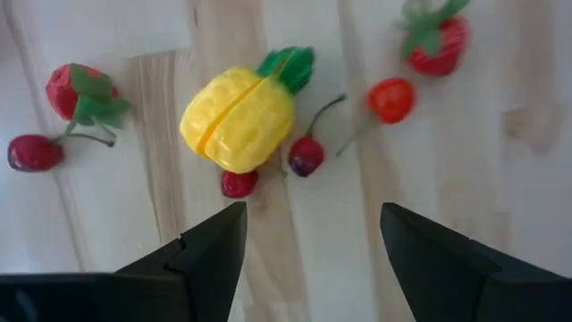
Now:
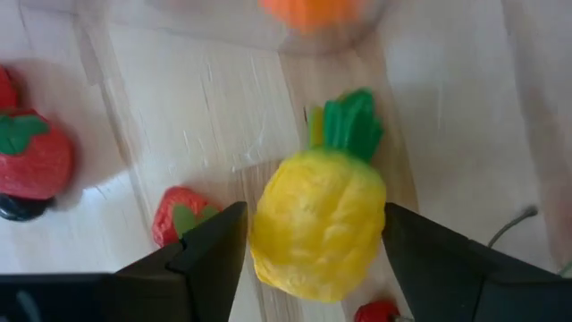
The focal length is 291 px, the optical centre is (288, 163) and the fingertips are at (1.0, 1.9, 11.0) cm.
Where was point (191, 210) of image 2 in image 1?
[88, 73]
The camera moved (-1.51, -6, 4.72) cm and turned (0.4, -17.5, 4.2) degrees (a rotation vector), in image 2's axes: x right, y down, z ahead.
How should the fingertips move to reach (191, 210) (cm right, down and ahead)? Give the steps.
In image 1: (88, 73)
Lens distortion: small
With the camera's turn undone = (88, 73) rotated by (-0.4, 17.5, -4.2) degrees = (194, 97)
Parallax in y = 97 - 210 = -113 px
Pixels from centre = 97 - 163 = -66 px
Depth = (focal length * move down - pixels from centre * move ahead) / parallax = (291 * (-6) - (-66) * 4.72) / (-113) = (-1746 - (-311.52)) / (-113) = -1434.48 / (-113) = 12.7 cm
Right of the camera = (x - centre x) * depth / focal length = (191 - 288) * 12.7 / 291 = -4.2 cm
Down from the camera = (y - centre y) * depth / focal length = (210 - 163) * 12.7 / 291 = 2.1 cm
Offset = (right, down, depth) - fingertips = (-4.2, 2.1, 12.7) - (1.0, 1.9, 11.0) = (-5.2, 0.2, 1.7) cm
Would the fingertips close on that exact spot? no
